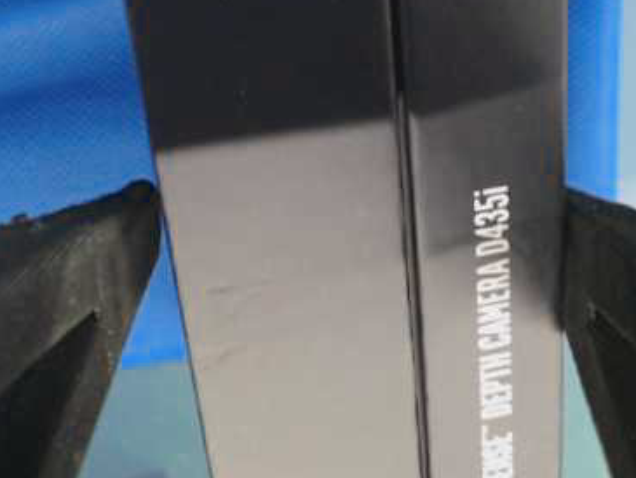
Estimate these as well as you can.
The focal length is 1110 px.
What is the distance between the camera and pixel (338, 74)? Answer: About 0.129 metres from the camera.
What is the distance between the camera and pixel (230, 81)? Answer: About 0.128 metres from the camera.
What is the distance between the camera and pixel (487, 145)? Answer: About 0.136 metres from the camera.
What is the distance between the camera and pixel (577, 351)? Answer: About 0.147 metres from the camera.
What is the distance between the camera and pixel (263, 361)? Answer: About 0.149 metres from the camera.
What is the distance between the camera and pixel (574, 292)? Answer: About 0.146 metres from the camera.
